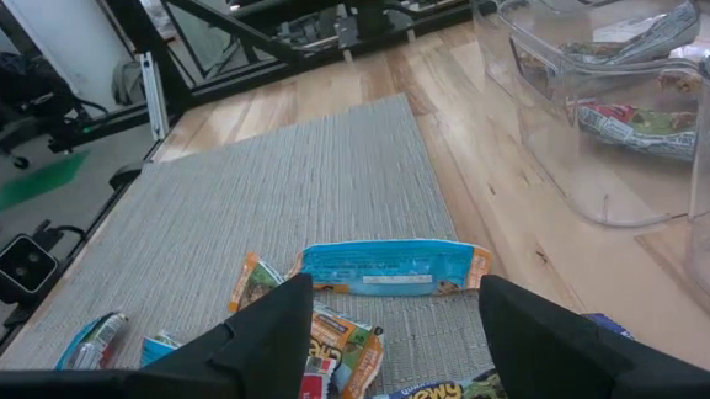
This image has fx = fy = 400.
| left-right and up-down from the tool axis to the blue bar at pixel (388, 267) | right by 0.8 cm, down by 6.5 cm |
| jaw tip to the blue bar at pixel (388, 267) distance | 15.1 cm |
